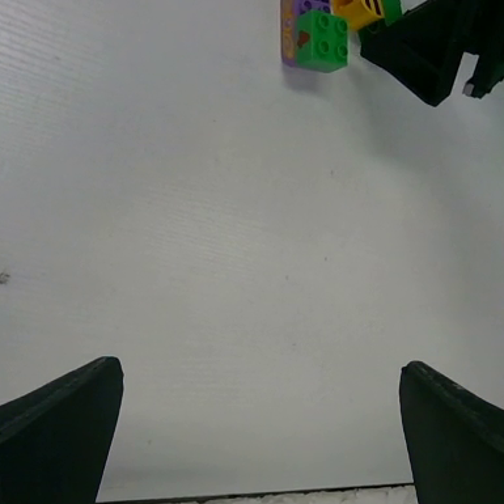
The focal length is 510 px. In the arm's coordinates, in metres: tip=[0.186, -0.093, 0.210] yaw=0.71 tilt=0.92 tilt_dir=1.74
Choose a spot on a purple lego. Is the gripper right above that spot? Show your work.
Purple lego: at (291, 9)
Spot straight below the gripper: (89, 302)
Error right in the image ≈ 0.138 m
Error up in the image ≈ 0.196 m
Image right, in the arm's axes = (cos(yaw), sin(yaw)) = (cos(0.71), sin(0.71)) = (0.758, 0.652)
Image up, in the arm's axes = (-sin(yaw), cos(yaw)) = (-0.652, 0.758)
Move = error right * image right + error up * image up = 0.138 * (0.758, 0.652) + 0.196 * (-0.652, 0.758) = (-0.023, 0.239) m
Goal = tip + move = (0.186, -0.093) + (-0.023, 0.239) = (0.163, 0.146) m
Distance to move = sqrt((-0.023)^2 + 0.239^2) = 0.240 m
Lined up (within 0.02 m)? 0.240 >= 0.02, so no
